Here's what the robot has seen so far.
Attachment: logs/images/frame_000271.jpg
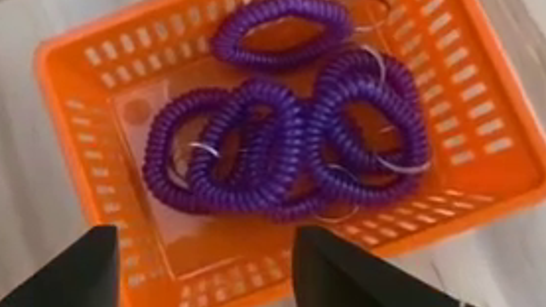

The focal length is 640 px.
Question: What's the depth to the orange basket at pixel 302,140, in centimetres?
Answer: 24.5 centimetres

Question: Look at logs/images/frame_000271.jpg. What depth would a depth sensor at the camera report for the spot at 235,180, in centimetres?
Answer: 26.2 centimetres

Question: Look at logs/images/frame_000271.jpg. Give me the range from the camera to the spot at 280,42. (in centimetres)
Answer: 27.5 centimetres

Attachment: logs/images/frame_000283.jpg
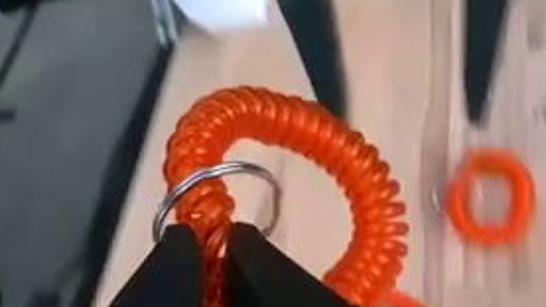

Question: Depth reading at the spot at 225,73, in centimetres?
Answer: 52.0 centimetres

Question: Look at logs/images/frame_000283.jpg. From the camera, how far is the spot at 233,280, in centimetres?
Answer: 8.7 centimetres

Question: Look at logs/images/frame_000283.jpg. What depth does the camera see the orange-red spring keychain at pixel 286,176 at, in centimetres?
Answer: 43.9 centimetres

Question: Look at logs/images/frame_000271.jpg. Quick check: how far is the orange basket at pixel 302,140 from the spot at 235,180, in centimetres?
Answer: 3.5 centimetres

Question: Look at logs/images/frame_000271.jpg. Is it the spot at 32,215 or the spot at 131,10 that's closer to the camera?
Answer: The spot at 131,10

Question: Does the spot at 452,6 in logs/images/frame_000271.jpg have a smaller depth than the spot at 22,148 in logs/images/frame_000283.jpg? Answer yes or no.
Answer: Yes

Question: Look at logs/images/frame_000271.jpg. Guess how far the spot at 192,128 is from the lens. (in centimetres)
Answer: 27.5 centimetres

